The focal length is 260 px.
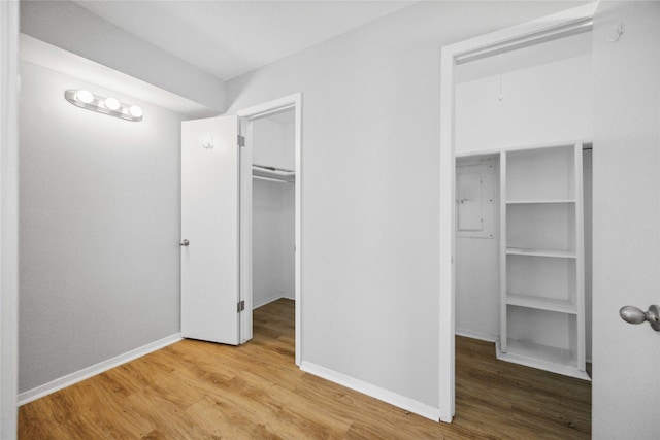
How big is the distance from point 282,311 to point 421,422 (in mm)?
2238

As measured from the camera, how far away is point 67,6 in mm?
1663

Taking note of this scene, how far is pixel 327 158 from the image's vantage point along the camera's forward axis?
2010 mm

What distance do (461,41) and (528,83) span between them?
1.42 metres

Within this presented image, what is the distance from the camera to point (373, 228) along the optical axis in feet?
5.94

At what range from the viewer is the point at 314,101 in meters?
2.07

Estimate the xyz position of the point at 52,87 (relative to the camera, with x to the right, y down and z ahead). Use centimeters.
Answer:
(-193, -92, 184)

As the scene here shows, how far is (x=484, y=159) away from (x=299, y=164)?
6.24 feet

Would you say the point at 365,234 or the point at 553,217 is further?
the point at 553,217

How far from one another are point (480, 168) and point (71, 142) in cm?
352

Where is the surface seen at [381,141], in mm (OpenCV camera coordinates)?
(343, -527, 1777)

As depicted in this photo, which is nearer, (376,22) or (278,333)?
(376,22)

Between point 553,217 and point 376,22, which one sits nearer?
point 376,22

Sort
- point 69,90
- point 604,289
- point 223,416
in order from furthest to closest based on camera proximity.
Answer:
point 69,90 → point 223,416 → point 604,289

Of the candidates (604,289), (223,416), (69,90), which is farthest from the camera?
(69,90)

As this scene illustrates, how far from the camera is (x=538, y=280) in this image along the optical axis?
2406 mm

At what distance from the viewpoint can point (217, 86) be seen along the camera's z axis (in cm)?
261

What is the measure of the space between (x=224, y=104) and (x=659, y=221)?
118 inches

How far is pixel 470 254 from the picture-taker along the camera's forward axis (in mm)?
2750

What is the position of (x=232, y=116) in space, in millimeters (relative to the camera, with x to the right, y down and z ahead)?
(-910, -963, 2469)

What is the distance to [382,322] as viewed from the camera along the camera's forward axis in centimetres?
178

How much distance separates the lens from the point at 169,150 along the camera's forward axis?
2559 mm

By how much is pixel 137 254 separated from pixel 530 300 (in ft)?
11.3
